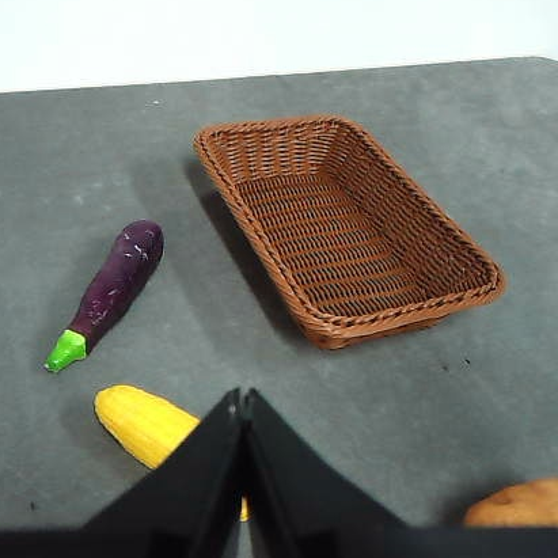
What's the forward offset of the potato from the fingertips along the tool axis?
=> Approx. 208 mm.
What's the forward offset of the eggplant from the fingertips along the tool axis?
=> Approx. 337 mm.
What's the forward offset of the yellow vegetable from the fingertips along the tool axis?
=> Approx. 228 mm.
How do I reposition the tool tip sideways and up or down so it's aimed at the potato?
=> I'd say 187 mm right and 202 mm down.
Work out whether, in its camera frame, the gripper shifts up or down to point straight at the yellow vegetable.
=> Go down to aim at the yellow vegetable.
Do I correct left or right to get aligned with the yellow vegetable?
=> Left, judging by the image.
